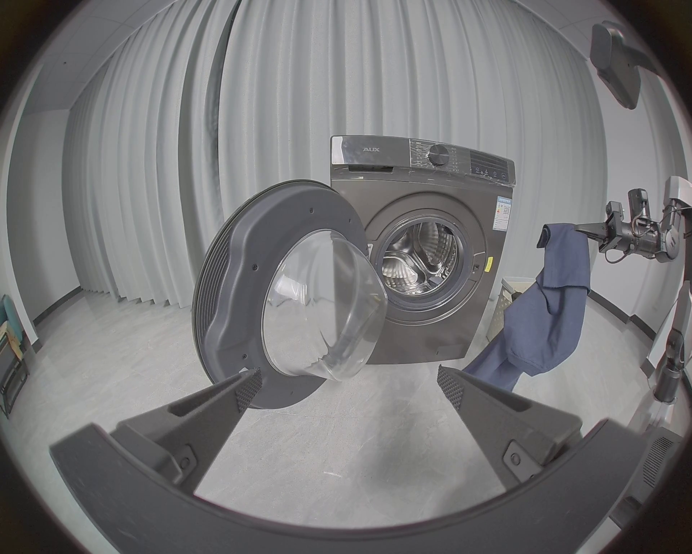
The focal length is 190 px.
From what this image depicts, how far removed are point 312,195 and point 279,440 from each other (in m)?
0.694

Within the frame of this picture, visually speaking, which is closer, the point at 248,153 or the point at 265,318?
the point at 265,318

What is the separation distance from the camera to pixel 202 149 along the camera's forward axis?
2.448 ft

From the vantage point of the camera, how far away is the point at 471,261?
0.558m

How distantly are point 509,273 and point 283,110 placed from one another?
5.839 feet

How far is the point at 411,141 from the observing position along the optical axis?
42.3cm

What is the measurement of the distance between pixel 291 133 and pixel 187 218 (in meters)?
0.740

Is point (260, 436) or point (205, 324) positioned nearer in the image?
point (205, 324)

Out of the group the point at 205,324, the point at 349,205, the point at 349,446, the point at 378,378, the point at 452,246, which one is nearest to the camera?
the point at 205,324

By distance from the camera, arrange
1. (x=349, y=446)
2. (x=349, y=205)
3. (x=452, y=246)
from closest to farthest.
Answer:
(x=349, y=205), (x=349, y=446), (x=452, y=246)

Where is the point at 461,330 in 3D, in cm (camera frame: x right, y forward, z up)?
(47.1, 66.8, -22.3)

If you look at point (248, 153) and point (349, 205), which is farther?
point (248, 153)

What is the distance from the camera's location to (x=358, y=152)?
43.6cm

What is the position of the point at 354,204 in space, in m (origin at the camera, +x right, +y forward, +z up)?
(0.023, 0.501, 0.199)

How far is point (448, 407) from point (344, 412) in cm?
38.3

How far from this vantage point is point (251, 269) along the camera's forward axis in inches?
8.29

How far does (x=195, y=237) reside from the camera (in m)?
0.935

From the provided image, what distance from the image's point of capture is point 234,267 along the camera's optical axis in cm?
19.6

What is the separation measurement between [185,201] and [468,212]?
1.327m

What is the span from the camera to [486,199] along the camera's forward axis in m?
0.466

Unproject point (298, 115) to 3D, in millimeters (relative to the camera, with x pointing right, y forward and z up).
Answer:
(-242, 771, 829)

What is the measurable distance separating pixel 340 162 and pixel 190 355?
42.03 inches

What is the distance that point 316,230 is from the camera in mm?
304
